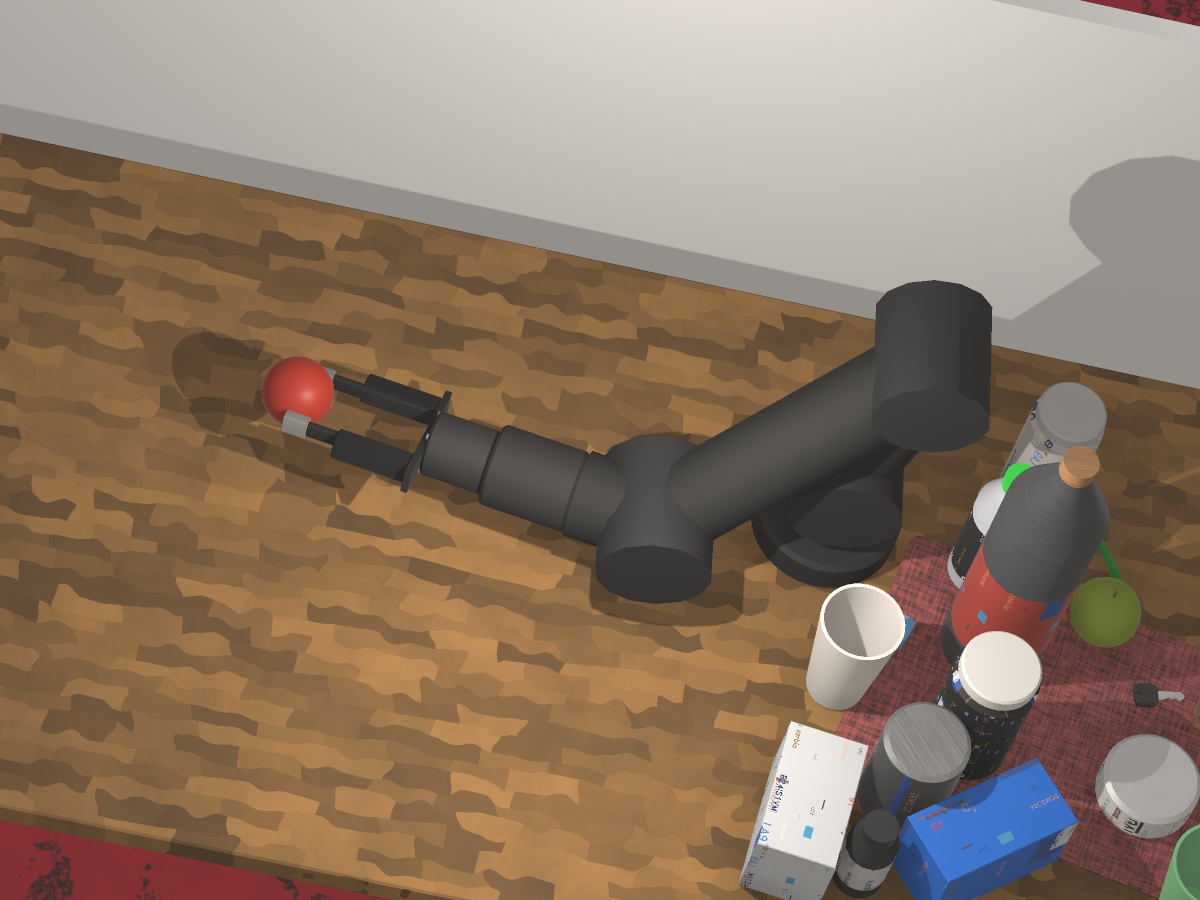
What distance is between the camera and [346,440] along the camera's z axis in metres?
3.966

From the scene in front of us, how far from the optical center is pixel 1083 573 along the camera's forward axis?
3.942 meters

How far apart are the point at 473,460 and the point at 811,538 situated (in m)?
0.304

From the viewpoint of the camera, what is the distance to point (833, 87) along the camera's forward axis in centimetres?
413.1

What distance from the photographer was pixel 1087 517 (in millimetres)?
3874

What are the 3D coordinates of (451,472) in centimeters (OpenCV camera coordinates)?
(-12.4, 1.9, 398.1)

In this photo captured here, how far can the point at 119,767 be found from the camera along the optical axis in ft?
12.831

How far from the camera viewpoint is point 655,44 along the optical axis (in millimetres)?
4115

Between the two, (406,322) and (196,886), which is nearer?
(406,322)

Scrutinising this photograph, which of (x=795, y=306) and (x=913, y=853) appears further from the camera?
(x=795, y=306)

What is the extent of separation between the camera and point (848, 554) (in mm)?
4089

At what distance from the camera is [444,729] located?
3.979m

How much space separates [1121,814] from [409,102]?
0.893 metres

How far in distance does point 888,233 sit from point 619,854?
26.93 inches

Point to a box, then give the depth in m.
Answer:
[985,836], 3.923 m

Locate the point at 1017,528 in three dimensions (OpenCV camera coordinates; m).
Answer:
(0.340, 0.064, 3.890)

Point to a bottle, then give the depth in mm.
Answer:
[867, 854], 3904 mm

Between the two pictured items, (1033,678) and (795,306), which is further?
(795,306)

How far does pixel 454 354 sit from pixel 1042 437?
0.518m
